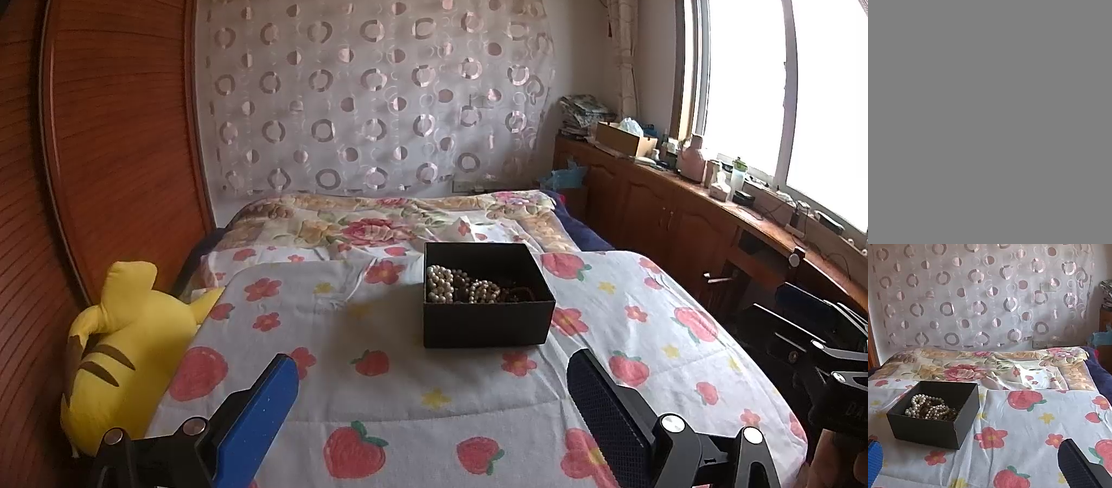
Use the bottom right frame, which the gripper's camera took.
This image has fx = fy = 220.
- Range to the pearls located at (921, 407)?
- 38.3 cm, roughly.
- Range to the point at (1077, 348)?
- 141.5 cm, roughly.
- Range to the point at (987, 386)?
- 106.6 cm, roughly.
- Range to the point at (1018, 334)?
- 220.0 cm, roughly.
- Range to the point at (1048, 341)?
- 218.9 cm, roughly.
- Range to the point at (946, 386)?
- 42.3 cm, roughly.
